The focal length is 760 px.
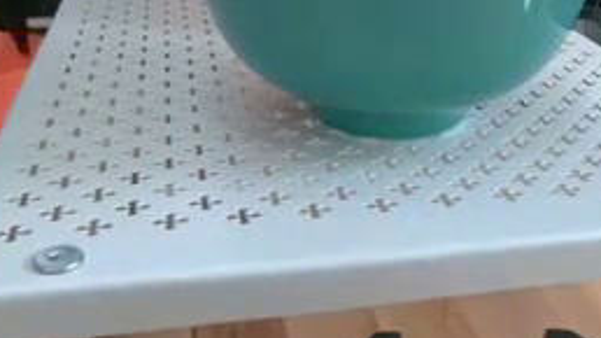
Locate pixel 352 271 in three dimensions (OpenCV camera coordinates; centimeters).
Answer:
(1.1, 2.2, 15.7)

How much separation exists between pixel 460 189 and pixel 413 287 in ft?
0.121

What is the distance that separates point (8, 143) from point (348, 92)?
0.092 meters

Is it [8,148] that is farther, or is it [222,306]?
[8,148]

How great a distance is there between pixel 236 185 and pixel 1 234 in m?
0.053

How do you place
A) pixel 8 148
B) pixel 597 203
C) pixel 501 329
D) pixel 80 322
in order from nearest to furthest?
1. pixel 80 322
2. pixel 597 203
3. pixel 8 148
4. pixel 501 329

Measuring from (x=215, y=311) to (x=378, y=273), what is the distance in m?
0.035

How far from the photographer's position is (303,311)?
0.159 meters

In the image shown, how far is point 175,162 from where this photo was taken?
0.664 ft

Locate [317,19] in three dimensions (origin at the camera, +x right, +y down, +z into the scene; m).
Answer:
(0.005, -0.034, 0.178)

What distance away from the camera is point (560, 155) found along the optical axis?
0.206m

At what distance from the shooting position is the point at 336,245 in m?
0.162

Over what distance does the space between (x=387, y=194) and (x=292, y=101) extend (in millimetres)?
72

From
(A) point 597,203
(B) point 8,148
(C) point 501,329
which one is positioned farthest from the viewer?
(C) point 501,329

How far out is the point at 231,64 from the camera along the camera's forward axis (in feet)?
0.931

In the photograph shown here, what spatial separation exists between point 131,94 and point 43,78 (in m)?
0.035

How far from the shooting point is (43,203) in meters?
0.180

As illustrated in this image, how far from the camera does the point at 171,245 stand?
16.3 cm

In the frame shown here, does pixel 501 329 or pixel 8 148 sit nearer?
pixel 8 148

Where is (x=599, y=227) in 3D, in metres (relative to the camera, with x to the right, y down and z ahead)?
(0.071, 0.014, 0.168)

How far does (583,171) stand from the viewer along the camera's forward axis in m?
0.196

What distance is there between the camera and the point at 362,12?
0.173 meters

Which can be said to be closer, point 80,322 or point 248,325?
point 80,322
